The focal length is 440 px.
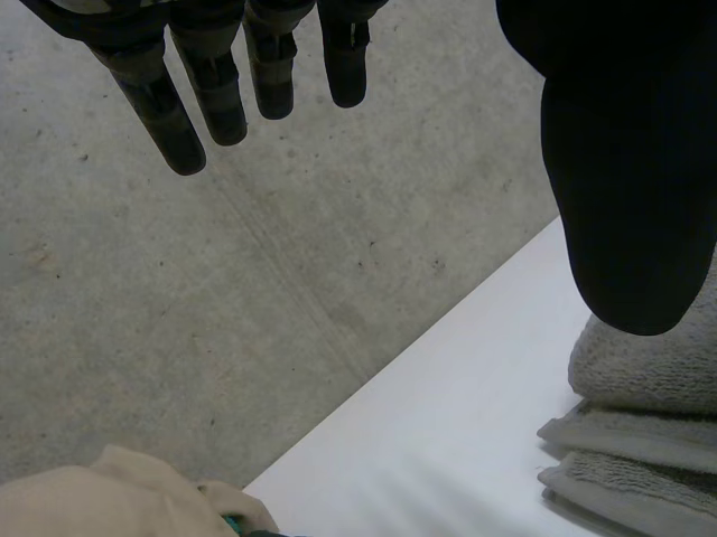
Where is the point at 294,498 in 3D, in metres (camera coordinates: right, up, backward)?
(-0.072, -0.250, -0.483)

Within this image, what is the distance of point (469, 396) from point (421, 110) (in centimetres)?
51.3

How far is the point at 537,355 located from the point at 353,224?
36.0 centimetres

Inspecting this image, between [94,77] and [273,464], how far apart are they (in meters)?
0.588

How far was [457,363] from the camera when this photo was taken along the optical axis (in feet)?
1.731

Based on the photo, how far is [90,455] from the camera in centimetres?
55.1

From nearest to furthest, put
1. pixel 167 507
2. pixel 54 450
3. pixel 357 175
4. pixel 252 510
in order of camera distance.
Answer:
1. pixel 167 507
2. pixel 252 510
3. pixel 54 450
4. pixel 357 175

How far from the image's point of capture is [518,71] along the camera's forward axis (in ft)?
2.729

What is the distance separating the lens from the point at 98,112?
1.935 feet

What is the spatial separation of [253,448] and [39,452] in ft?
0.846

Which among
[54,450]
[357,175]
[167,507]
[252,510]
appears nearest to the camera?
[167,507]

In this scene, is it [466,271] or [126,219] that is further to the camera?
[466,271]

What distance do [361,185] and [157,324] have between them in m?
0.365

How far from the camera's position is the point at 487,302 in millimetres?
649

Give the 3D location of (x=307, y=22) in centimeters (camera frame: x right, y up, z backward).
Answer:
(-8.4, 40.1, -70.1)

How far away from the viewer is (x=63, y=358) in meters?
0.551

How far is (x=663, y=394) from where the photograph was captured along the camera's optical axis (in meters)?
0.254

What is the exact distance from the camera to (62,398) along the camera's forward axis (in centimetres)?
54.7

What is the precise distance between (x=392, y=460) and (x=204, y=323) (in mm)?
328

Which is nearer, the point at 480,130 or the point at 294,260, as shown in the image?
the point at 294,260

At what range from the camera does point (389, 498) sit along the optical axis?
37.3cm

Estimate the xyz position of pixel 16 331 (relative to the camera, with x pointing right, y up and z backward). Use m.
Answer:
(-0.424, -0.074, -0.538)
